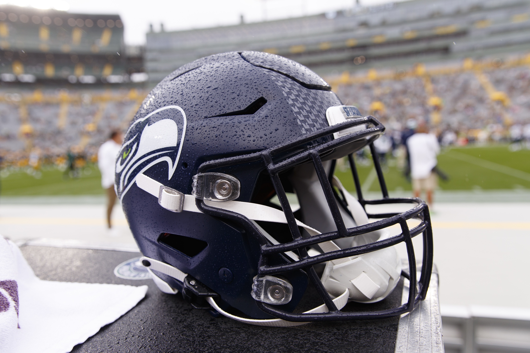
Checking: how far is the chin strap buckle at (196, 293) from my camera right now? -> Around 17.8 inches.
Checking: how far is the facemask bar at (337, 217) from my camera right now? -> Around 15.6 inches.
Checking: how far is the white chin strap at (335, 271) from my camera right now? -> Around 17.6 inches.
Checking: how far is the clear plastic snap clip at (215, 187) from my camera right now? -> Around 17.1 inches.
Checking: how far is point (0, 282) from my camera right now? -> Around 16.9 inches.
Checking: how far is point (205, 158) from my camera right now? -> Around 17.4 inches.
